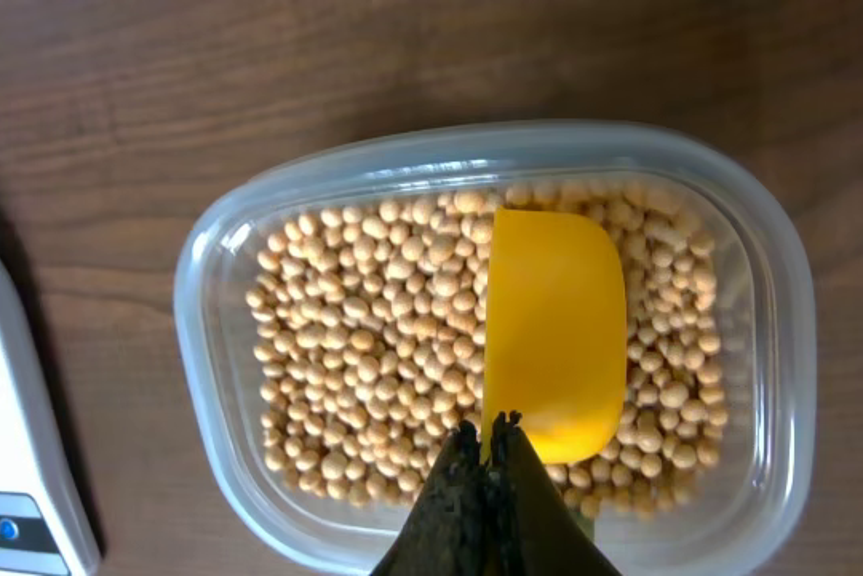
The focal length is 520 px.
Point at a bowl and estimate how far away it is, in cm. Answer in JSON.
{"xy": [721, 533], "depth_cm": 12.7}
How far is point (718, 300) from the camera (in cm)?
12.8
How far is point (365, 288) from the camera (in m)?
0.151
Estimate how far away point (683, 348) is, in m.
0.133
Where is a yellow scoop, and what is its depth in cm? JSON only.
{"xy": [558, 314], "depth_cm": 11.8}
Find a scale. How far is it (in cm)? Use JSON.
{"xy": [29, 536], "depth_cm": 26.7}
